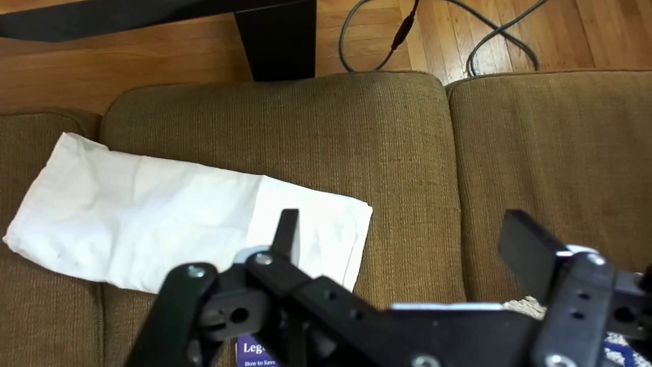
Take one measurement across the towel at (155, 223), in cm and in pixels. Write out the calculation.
Physical size ≈ 45.9 cm
Opposite edges: (25, 195), (359, 268)
Size in the image = √((359 - 25)² + (268 - 195)²) = 342 px
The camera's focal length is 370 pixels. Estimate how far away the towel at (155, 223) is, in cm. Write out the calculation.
Distance from the camera = focal length · physical size / size in the image = 370 · 45.9 / 342 = 49.7 cm
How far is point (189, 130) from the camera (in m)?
0.548
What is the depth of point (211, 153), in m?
0.539
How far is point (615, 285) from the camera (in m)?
0.103
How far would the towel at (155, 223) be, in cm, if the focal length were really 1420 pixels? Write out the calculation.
Distance from the camera = focal length · physical size / size in the image = 1420 · 45.9 / 342 = 190.6 cm
